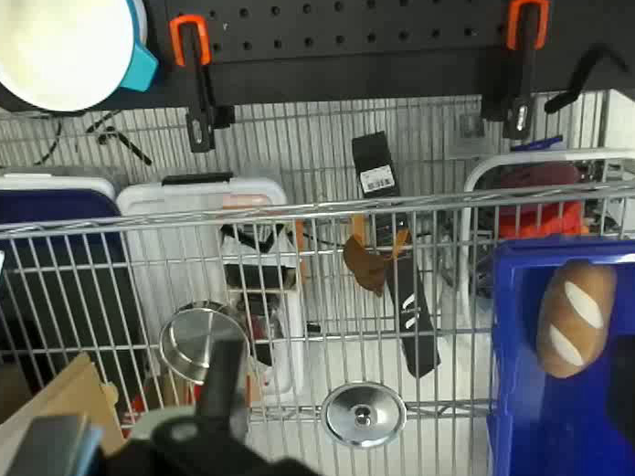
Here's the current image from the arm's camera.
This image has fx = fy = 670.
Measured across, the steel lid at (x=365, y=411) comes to 9.2 cm.
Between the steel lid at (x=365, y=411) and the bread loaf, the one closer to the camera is the bread loaf.
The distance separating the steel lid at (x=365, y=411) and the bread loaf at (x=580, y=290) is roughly 26.8 cm.
